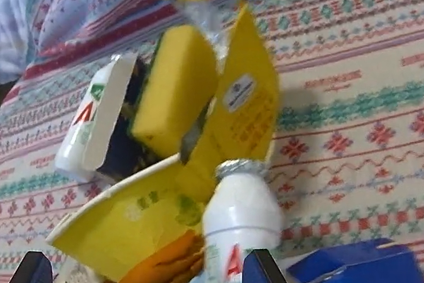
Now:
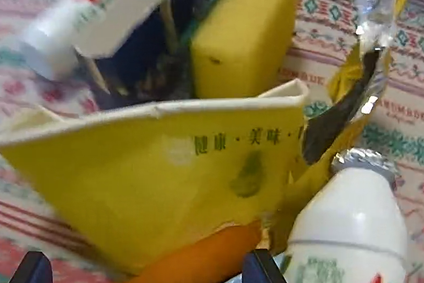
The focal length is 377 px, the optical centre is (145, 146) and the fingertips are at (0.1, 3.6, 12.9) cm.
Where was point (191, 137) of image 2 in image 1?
[135, 201]
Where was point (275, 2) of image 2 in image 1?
[178, 70]
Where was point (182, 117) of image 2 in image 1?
[123, 190]
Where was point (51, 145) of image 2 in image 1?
[71, 232]
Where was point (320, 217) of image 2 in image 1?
[208, 219]
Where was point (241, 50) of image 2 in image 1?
[159, 123]
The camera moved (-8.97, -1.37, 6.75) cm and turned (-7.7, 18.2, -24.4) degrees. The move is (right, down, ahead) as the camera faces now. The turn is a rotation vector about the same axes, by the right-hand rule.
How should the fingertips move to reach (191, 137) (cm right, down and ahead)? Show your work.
Match in image 1: (135, 201)
Lens distortion: small
With the camera's turn undone = (135, 201) rotated by (7.7, -18.2, 24.4) degrees = (1, 117)
Shift in x = 1 − 191 = -190 px
Pixels from centre = 1 − 145 = -144 px
Depth = (focal length × move right − pixels from centre × move ahead) ÷ shift = (377 × (-8.97) − (-144) × 6.75) ÷ (-190) = (-3381.69 − (-972)) ÷ (-190) = -2409.69 ÷ (-190) = 12.7 cm
Right of the camera = (x − centre x) × depth ÷ focal length = (191 − 145) × 12.7 ÷ 377 = 1.5 cm
Down from the camera = (y − centre y) × depth ÷ focal length = (137 − 146) × 12.7 ÷ 377 = -0.3 cm
From the fingertips = (right, down, depth) − fingertips = (1.5, -0.3, 12.7) − (0.1, 3.6, 12.9) = (1.4, -3.9, -0.2) cm
Would the fingertips close on that exact spot? no
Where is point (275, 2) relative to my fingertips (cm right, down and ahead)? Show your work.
Match in image 1: (178, 70)
Lens distortion: large, but it mostly cancels out here
With the camera's turn undone = (178, 70) rotated by (7.7, -18.2, 24.4) degrees = (101, 11)
Shift in x = 101 − 275 = -174 px
Pixels from centre = 101 − 145 = -44 px
Depth = (focal length × move right − pixels from centre × move ahead) ÷ shift = (377 × (-8.97) − (-44) × 6.75) ÷ (-174) = (-3381.69 − (-297)) ÷ (-174) = -3084.69 ÷ (-174) = 17.7 cm
Right of the camera ≈ 6.7 cm
Down from the camera ≈ -7.5 cm
From the fingertips = (right, down, depth) − fingertips = (6.7, -7.5, 17.7) − (0.1, 3.6, 12.9) = (6.6, -11.1, 4.8) cm
Would the fingertips close on that exact spot? no
